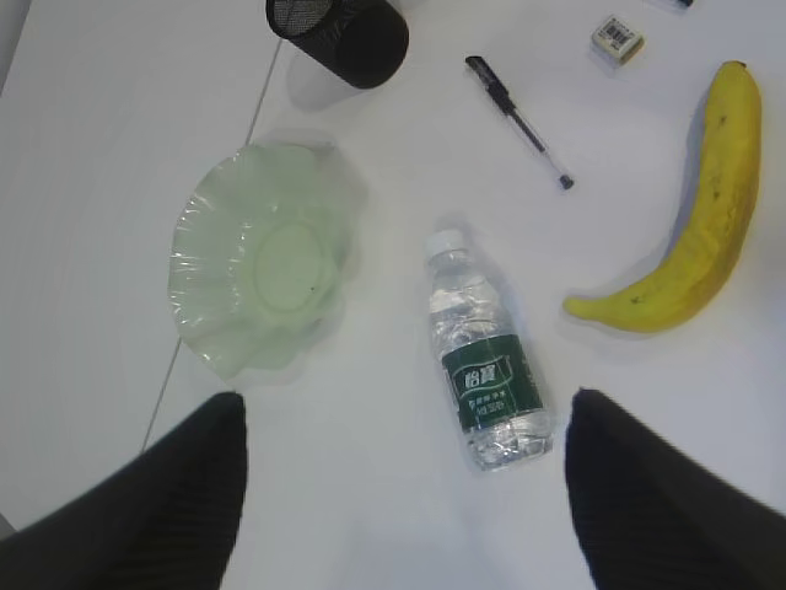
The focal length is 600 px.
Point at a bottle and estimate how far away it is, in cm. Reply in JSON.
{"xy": [504, 417], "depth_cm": 40.7}
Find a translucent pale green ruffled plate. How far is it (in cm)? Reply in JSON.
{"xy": [260, 246], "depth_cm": 62.0}
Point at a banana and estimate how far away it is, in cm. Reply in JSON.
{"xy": [667, 298], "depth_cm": 38.4}
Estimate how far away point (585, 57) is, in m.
0.470
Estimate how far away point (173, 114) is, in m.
0.732
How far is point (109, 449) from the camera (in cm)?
70.7
